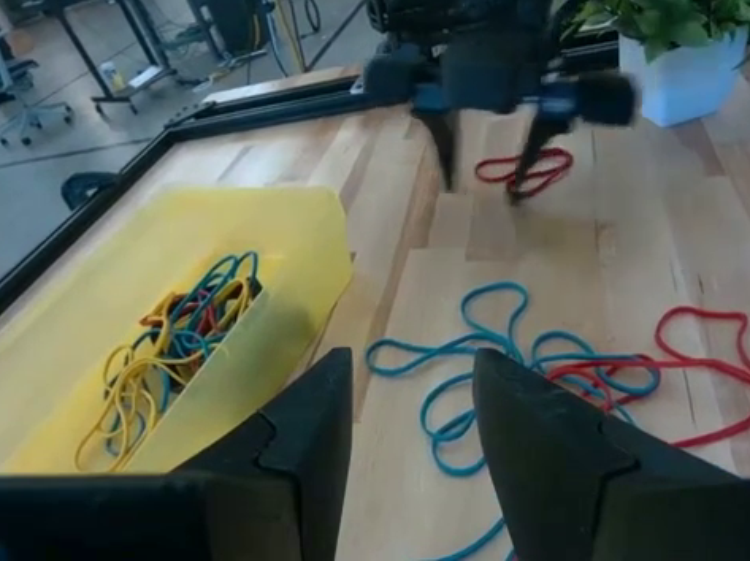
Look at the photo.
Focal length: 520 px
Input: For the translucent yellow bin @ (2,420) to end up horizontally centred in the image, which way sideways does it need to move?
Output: Right
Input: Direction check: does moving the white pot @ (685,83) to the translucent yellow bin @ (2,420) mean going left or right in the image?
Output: Left
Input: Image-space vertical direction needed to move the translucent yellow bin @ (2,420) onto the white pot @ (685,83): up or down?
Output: Up
